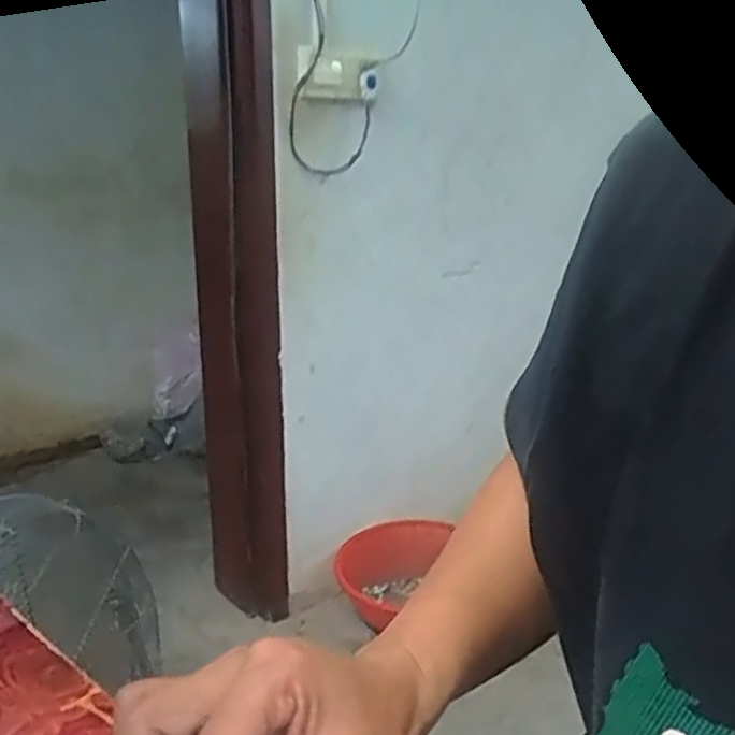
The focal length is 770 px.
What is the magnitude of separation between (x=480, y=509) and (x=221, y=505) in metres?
1.229

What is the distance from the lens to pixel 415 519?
1890mm

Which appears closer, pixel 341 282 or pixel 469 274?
pixel 341 282

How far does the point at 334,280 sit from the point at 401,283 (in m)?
0.209

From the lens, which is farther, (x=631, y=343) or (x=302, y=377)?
(x=302, y=377)

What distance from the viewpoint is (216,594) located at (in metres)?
1.853

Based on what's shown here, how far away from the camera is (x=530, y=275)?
1975 millimetres

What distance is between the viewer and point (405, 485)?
1.880 metres

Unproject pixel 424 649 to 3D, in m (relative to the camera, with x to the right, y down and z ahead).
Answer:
(0.025, 0.122, 0.333)

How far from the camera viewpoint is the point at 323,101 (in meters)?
1.366

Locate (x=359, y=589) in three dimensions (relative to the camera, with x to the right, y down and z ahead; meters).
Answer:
(-0.019, 0.513, 1.773)

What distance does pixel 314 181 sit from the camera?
1423mm

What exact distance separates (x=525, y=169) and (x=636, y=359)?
5.487 feet

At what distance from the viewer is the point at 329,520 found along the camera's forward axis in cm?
174.1

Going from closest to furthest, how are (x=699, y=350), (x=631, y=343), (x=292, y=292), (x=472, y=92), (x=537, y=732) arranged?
(x=699, y=350)
(x=631, y=343)
(x=537, y=732)
(x=292, y=292)
(x=472, y=92)

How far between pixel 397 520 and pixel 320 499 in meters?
0.254

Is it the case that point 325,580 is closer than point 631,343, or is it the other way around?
point 631,343

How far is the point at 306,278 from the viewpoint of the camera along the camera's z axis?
1504mm

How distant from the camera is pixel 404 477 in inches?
73.92

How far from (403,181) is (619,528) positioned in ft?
4.598

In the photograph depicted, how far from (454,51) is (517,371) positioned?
0.834 metres

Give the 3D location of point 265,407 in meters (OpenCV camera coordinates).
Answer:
(-0.206, 0.082, 1.557)

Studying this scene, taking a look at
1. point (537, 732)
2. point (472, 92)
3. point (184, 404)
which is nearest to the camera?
point (537, 732)
